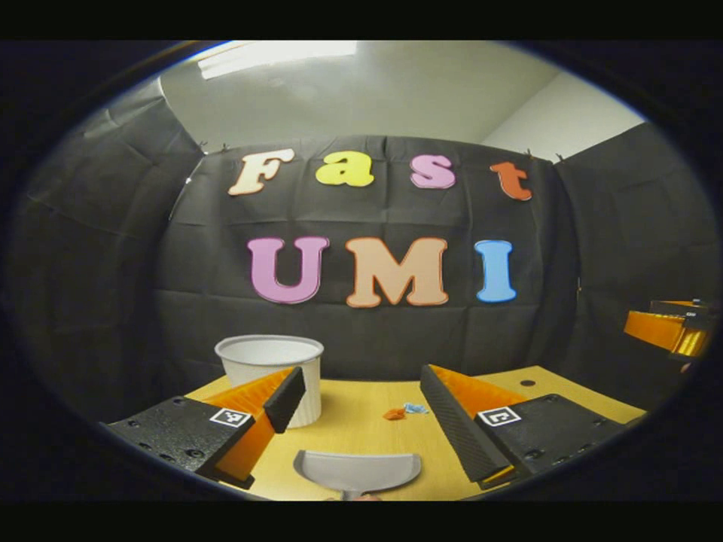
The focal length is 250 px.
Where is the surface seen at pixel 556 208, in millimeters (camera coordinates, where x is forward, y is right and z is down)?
(722, 803, -301)

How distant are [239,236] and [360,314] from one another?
19.34 inches

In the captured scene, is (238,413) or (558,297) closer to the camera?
(238,413)

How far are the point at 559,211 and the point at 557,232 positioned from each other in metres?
0.117

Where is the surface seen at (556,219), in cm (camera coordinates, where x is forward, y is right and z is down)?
(71.7, 78.5, -24.2)

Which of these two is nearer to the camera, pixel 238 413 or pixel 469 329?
pixel 238 413

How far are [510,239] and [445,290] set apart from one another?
0.327 m

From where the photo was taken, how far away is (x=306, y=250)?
0.713m

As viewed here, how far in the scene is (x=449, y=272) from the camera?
2.291ft

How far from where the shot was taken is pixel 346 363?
685mm

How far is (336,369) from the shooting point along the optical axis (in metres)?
0.685

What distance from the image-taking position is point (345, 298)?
0.696 m

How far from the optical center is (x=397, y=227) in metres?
0.719

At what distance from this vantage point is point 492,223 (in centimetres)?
71.6

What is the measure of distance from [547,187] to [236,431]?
3.795 feet

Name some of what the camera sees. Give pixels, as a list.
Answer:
- dustpan [357, 471]
- desk [365, 433]
- garbage bin [269, 365]

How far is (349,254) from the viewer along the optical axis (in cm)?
70.6
